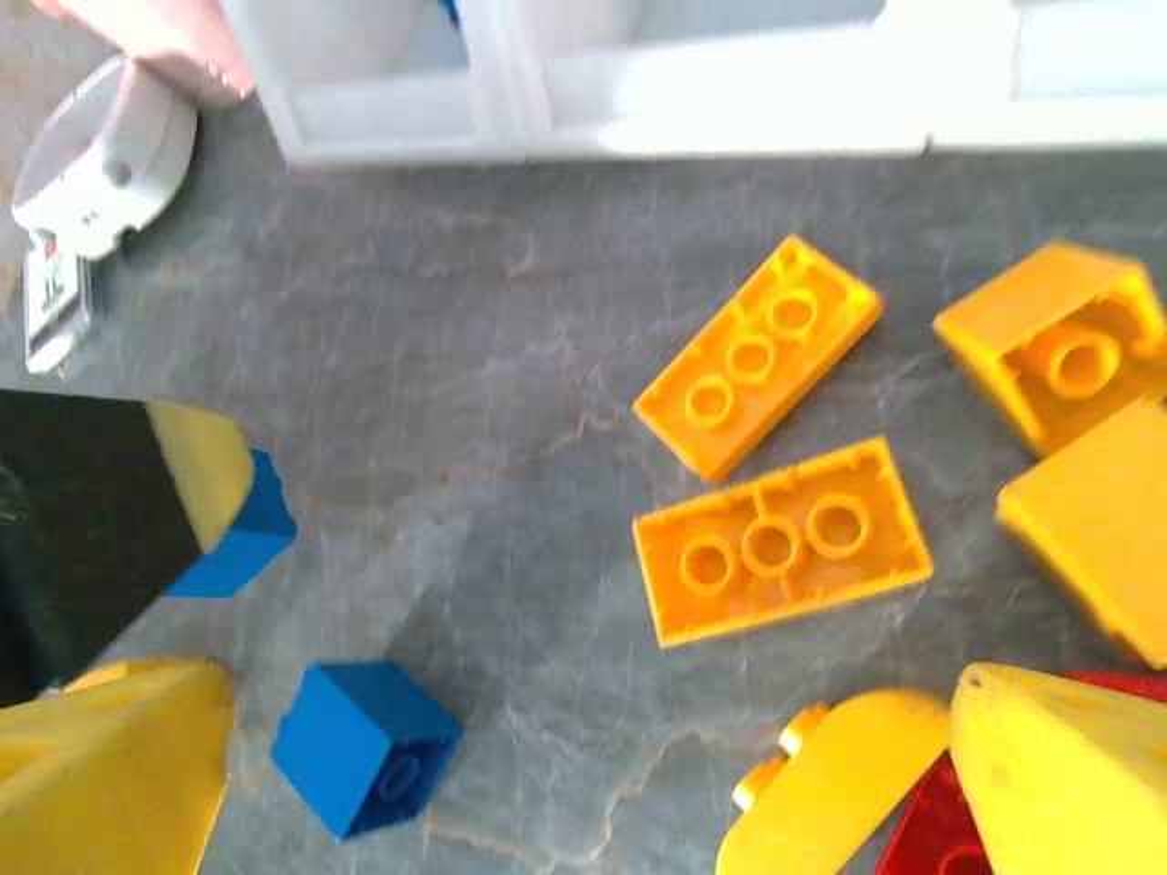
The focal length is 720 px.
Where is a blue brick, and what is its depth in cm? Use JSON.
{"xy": [261, 533], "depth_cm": 19.3}
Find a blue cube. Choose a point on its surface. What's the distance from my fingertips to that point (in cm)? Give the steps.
Where the fingertips would meet: at (593, 699), depth ≈ 9.3 cm
Blue cube: at (367, 742), depth ≈ 19.3 cm
Forward = object depth − fingertip depth = 19.3 − 9.3 = 10.0 cm
Right of the fingertips ≈ -6.1 cm
Down from the fingertips ≈ 5.0 cm
Total distance = √(forward² + right² + down²) = √(10.0² + (-6.1)² + 5.0²) = 12.7 cm
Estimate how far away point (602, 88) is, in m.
0.202
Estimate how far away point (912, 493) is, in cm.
17.6
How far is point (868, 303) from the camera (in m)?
0.179
